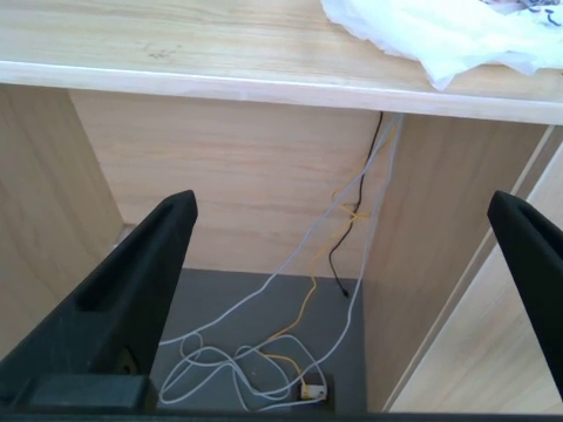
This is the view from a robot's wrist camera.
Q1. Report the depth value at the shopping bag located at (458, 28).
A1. Approximately 283 mm.

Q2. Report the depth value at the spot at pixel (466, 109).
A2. Approximately 275 mm.

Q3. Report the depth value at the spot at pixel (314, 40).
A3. Approximately 354 mm.

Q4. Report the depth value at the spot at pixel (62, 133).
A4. Approximately 909 mm.

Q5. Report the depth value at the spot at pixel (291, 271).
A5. Approximately 1294 mm.

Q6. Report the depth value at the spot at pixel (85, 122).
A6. Approximately 970 mm.

